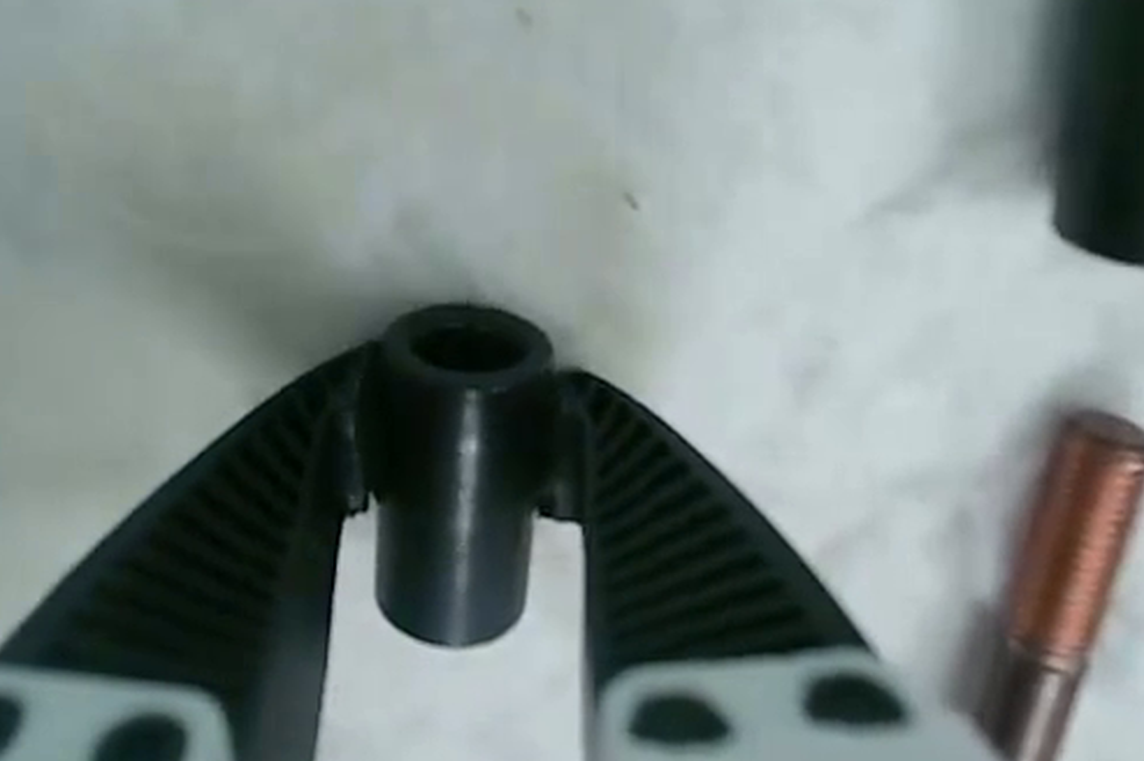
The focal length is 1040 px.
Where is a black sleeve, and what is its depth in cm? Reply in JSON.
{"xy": [460, 483], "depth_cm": 11.1}
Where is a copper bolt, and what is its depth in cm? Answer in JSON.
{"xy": [1061, 590], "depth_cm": 12.0}
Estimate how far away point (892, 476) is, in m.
0.122
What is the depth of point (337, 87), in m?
0.104
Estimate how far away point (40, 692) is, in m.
0.077
